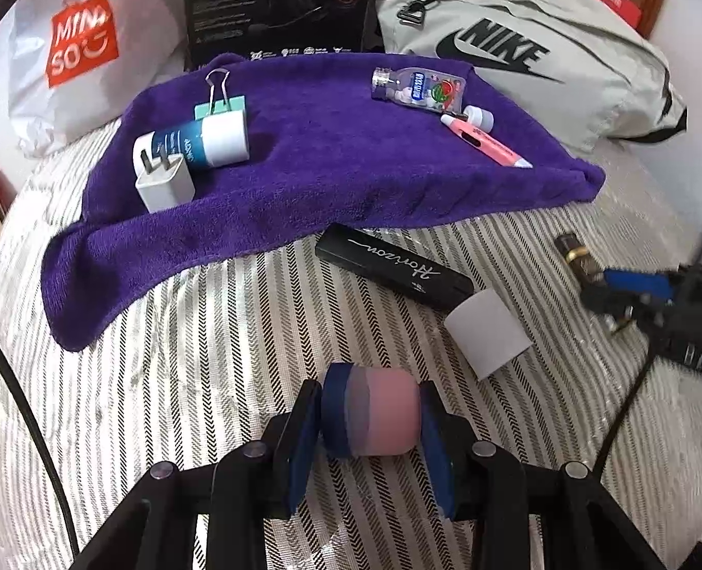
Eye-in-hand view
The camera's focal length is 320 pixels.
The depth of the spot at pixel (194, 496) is 6.0 centimetres.
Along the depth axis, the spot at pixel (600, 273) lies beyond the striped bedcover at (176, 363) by 3.6 centimetres.
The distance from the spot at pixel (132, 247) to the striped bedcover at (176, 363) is 5.9 centimetres.
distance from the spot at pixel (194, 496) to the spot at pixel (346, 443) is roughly 5.5 centimetres
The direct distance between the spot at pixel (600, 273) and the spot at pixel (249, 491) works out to 22.1 centimetres.
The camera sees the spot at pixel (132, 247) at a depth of 12.3 centimetres.
